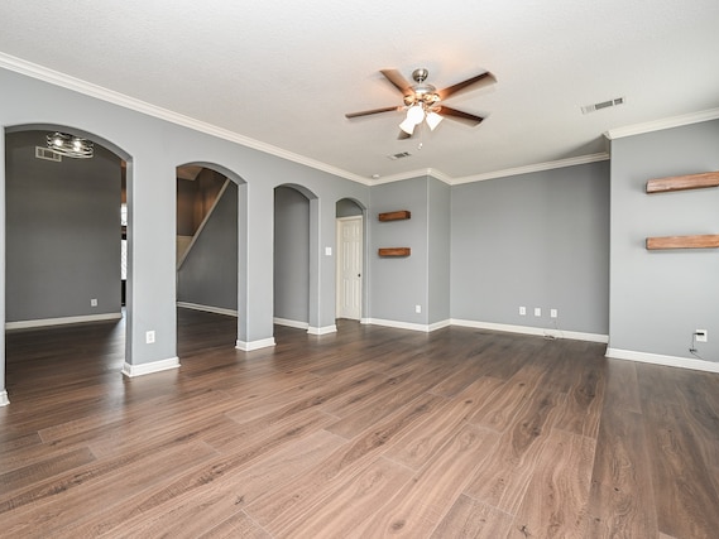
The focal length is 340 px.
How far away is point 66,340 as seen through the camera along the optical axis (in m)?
4.89

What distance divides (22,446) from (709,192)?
640cm

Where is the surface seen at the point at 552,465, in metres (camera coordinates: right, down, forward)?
(1.10, 1.12, 1.97)

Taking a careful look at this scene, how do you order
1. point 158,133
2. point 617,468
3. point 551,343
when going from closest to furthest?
point 617,468, point 158,133, point 551,343

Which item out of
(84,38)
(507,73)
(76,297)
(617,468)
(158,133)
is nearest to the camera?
(617,468)

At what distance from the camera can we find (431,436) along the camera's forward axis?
2.29 metres

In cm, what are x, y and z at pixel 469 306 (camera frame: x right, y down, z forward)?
(203, 68, 635)

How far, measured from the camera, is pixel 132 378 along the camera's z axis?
3.32 metres

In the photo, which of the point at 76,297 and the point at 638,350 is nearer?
the point at 638,350

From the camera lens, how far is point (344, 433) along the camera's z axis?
2.29 m

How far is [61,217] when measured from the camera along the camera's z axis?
20.4 feet

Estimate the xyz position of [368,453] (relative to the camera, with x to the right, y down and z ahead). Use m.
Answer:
(0.05, 1.11, 2.05)

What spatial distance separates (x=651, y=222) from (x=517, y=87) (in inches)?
95.5

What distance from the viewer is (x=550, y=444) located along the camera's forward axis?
2.20 m

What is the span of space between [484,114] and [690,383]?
11.1 feet

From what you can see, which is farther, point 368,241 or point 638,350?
point 368,241

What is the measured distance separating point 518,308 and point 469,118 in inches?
151

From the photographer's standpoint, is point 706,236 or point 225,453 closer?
point 225,453

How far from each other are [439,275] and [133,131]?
16.1 ft

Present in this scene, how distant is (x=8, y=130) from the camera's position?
2739mm

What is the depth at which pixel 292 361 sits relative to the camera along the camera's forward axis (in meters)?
3.99

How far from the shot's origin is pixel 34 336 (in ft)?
16.7

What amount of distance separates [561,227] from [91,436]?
20.3 feet
